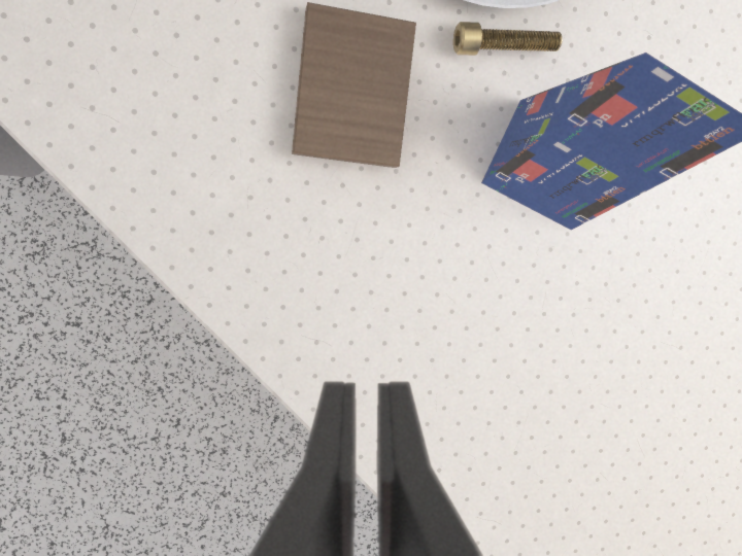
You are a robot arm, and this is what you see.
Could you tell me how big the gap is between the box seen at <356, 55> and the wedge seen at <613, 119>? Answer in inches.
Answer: ~1.9 in
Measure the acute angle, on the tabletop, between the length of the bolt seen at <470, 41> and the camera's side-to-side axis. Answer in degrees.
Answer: ~1°
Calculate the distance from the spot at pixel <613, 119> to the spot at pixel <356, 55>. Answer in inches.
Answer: ~4.8 in
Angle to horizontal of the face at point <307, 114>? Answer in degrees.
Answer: ~0°
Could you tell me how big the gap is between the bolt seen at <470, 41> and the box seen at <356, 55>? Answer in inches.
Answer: ~0.9 in
